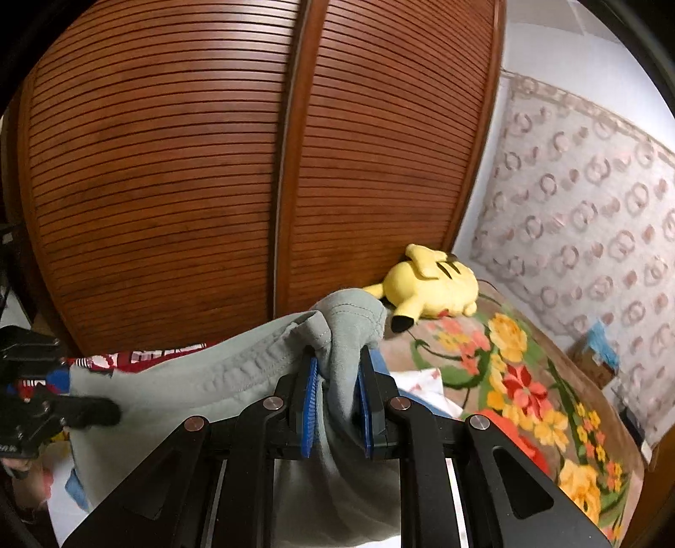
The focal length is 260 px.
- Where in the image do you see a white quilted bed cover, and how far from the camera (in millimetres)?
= white quilted bed cover not found
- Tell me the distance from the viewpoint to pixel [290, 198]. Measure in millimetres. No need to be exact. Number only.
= 611
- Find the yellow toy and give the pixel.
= [435, 287]
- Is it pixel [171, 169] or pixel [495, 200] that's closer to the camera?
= pixel [171, 169]
